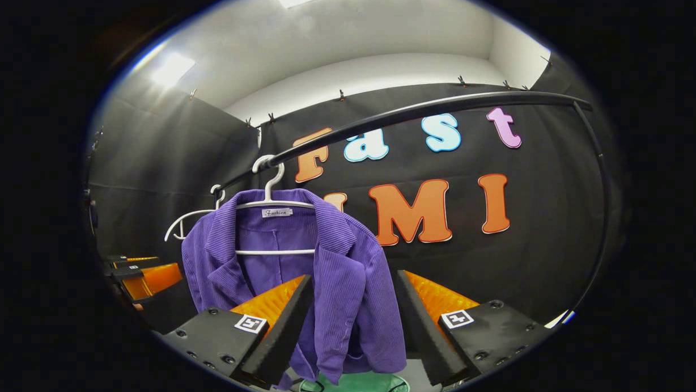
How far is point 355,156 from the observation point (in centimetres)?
90.8

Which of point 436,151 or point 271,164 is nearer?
point 271,164

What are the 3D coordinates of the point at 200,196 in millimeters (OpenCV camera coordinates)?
(-827, -3, 769)

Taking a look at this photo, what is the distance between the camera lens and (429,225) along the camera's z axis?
2.451 feet

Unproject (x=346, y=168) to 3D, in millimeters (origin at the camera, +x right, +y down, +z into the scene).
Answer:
(-7, -161, 917)

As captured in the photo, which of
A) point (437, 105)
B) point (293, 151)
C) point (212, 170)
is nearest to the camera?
point (437, 105)

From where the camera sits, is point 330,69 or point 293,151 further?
point 330,69

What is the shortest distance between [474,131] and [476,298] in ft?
3.20

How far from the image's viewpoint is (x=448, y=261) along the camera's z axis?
70.3 cm

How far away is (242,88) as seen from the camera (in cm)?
158.8

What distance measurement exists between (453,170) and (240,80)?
2341 millimetres

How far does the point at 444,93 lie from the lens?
781 millimetres

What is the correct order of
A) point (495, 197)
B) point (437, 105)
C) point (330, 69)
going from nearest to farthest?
1. point (437, 105)
2. point (495, 197)
3. point (330, 69)

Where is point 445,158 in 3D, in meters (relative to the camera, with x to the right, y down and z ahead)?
(0.457, -0.200, 0.747)

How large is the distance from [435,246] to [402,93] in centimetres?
96.0

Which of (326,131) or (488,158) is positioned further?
(326,131)

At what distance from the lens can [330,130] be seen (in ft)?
3.27

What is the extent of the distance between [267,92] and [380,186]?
188.7 centimetres

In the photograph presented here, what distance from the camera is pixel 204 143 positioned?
2.537 ft

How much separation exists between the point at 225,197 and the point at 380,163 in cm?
83.5

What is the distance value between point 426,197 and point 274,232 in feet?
2.23

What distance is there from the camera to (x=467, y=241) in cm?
68.0

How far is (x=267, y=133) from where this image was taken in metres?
1.19
